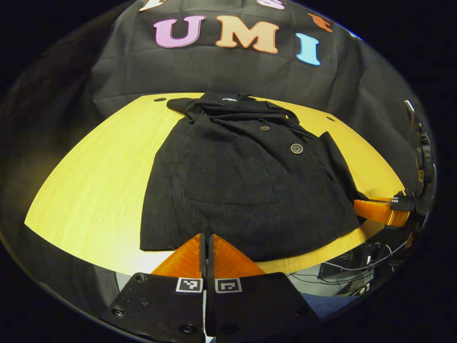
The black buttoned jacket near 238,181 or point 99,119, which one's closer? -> black buttoned jacket near 238,181
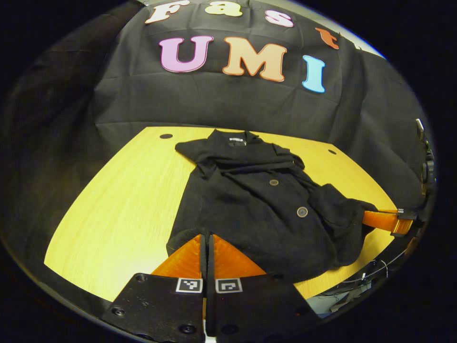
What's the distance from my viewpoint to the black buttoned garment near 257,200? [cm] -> 27.1
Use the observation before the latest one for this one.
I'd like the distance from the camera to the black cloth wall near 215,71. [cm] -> 62.8
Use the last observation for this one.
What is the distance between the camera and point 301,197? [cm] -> 29.3
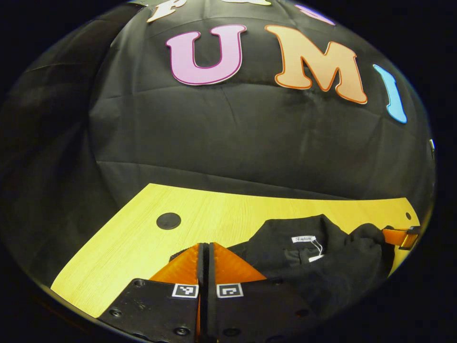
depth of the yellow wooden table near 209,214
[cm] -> 29.4
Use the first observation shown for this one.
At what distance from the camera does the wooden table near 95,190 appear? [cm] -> 14.2
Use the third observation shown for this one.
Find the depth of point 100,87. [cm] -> 37.3
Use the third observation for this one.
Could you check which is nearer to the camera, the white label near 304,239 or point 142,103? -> white label near 304,239
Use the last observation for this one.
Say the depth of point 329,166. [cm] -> 41.2
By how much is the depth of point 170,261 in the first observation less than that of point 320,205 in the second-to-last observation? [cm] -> 17.4
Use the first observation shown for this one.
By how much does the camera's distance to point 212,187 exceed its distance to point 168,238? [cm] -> 5.3
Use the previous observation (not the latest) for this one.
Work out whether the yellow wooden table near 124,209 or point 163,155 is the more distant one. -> point 163,155
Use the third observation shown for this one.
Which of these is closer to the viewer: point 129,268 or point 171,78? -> point 129,268
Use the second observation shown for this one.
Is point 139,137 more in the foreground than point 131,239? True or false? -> False.
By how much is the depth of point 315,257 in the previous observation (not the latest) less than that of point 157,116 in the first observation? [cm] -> 17.1
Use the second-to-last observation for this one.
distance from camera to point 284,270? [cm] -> 15.2
